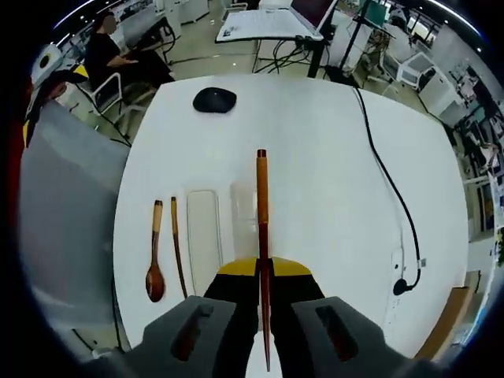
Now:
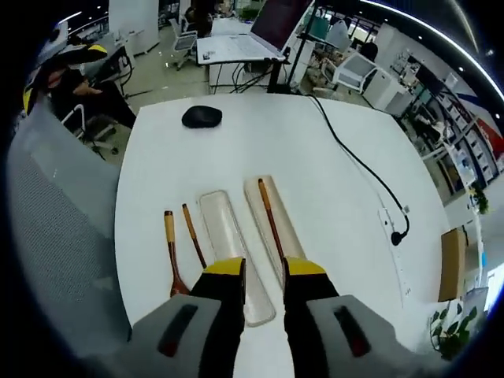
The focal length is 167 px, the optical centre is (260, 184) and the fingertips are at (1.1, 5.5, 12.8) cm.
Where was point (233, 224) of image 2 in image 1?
[215, 228]
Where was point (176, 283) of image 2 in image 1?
[153, 270]
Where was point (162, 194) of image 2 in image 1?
[160, 181]
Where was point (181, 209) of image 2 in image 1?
[170, 202]
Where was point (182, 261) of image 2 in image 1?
[161, 252]
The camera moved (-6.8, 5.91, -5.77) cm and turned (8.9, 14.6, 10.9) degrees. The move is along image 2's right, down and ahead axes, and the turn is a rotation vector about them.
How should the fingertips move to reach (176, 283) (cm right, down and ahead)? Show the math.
Match in image 1: (153, 270)
Lens distortion: too large to triangulate
Estimated depth ~ 19.6 cm
Right of the camera ~ -12.7 cm
Down from the camera ~ 15.0 cm
Offset = (right, down, depth) - fingertips = (-12.7, 15.0, 19.6) - (1.1, 5.5, 12.8) = (-13.8, 9.5, 6.8) cm
Between the fingers? no
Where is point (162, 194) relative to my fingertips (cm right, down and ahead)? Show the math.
Match in image 1: (160, 181)
Lens distortion: too large to triangulate
Estimated depth ~ 26.7 cm
Right of the camera ~ -17.9 cm
Down from the camera ~ 1.9 cm
Offset = (right, down, depth) - fingertips = (-17.9, 1.9, 26.7) - (1.1, 5.5, 12.8) = (-19.0, -3.6, 13.9) cm
Between the fingers? no
